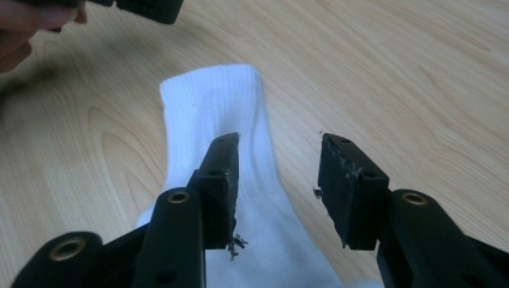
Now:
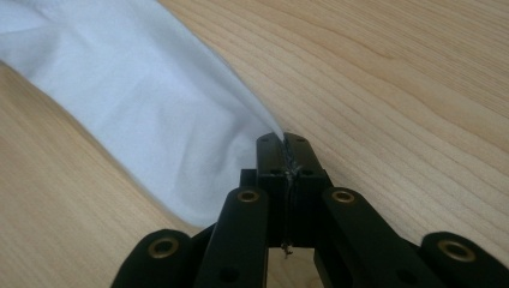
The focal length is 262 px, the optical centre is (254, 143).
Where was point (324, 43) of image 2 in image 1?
out of view
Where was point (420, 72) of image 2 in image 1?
out of view
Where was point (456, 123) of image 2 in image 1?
out of view
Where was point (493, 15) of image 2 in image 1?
out of view
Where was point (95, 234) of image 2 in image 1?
out of view
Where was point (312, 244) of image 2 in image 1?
on the gripper
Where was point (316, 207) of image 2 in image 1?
on the gripper
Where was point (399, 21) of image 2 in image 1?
out of view
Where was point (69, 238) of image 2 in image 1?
out of view
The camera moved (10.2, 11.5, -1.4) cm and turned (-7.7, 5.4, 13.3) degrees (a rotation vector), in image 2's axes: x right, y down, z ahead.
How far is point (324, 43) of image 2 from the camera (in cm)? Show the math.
Same point in image 1: out of view, so can't triangulate
Depth by eye ≈ 16.2 cm
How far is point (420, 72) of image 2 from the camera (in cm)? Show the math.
Same point in image 1: out of view, so can't triangulate
Depth by eye ≈ 15.3 cm
